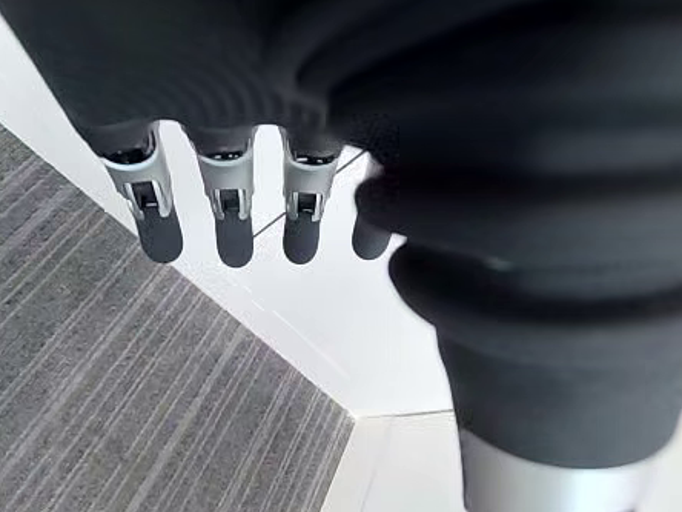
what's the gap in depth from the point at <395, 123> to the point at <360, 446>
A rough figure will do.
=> approx. 66 cm
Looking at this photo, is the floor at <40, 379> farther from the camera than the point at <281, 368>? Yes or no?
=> no
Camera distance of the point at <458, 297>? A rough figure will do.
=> approx. 7 cm
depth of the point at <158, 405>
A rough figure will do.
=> approx. 58 cm
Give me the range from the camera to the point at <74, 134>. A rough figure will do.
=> approx. 54 cm
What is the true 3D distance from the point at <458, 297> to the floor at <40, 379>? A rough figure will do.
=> approx. 59 cm
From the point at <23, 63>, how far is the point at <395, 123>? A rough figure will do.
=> approx. 57 cm
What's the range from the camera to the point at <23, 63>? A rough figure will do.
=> approx. 48 cm
